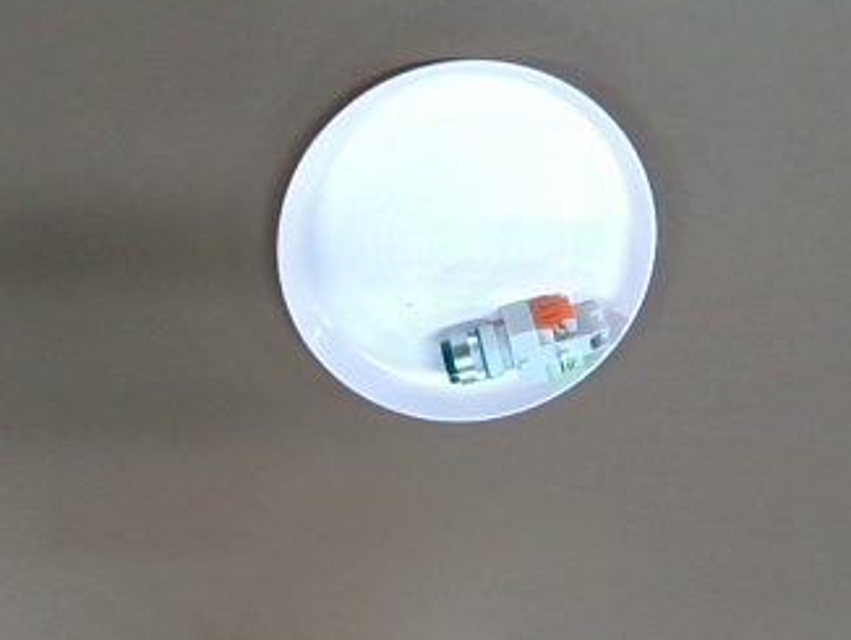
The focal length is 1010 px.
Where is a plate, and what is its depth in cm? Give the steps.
Location: (468, 189)
Opposite edges: (278, 240), (653, 240)
Size in pixels = 653 − 278 = 375 px
True size ≈ 18.7 cm
Distance = focal length × true size / size in pixels = 1010 × 18.7 / 375 = 50.4 cm
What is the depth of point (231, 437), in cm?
57.0
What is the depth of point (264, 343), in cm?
54.2
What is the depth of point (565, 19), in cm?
46.3
